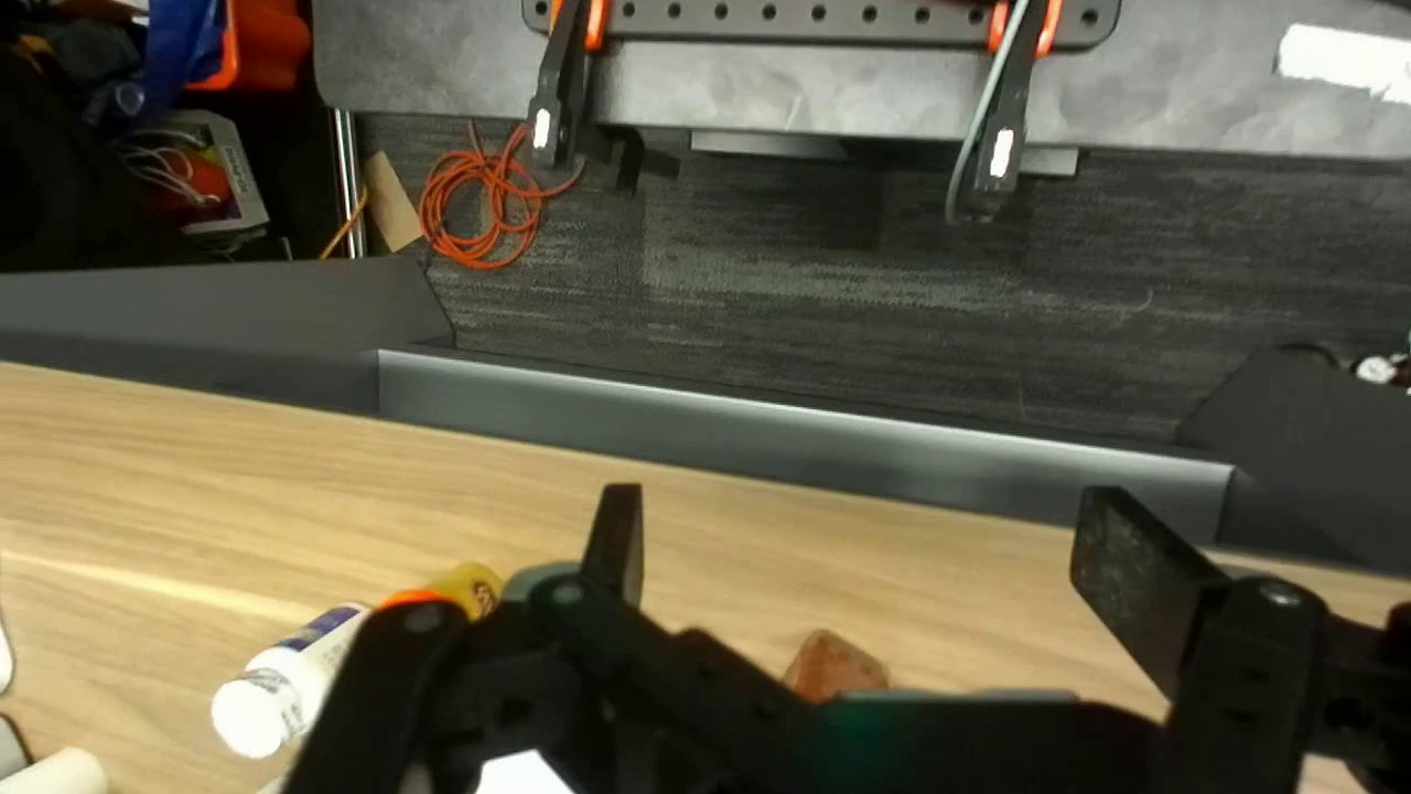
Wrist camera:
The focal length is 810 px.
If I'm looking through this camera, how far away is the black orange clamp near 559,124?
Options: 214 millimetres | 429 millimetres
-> 429 millimetres
